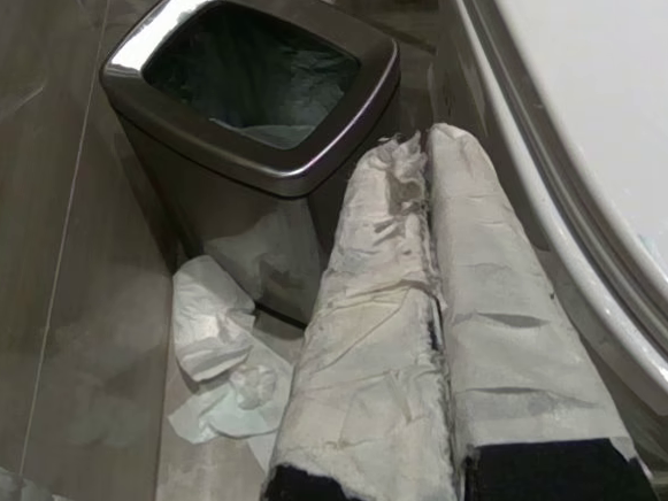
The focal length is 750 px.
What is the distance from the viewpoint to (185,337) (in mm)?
794

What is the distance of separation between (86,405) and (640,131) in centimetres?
46.0

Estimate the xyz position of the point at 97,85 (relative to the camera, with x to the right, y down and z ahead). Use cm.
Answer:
(-20.9, -14.6, 65.2)

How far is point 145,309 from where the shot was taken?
0.750 m

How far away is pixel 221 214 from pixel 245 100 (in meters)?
0.140

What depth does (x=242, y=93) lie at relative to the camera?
0.731 m

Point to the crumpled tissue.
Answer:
(220, 349)

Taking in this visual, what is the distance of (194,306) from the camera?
0.804m

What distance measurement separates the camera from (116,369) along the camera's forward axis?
0.666 m

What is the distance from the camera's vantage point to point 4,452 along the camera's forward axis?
47.9 centimetres

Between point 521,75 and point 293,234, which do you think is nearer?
point 521,75

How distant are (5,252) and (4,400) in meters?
0.094

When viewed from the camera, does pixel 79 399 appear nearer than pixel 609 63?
No

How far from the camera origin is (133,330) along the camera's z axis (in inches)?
28.22

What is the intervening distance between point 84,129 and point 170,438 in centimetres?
33.0

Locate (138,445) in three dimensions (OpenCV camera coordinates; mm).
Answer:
(-183, 181, 713)

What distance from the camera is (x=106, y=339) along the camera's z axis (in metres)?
0.646

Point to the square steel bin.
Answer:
(254, 85)
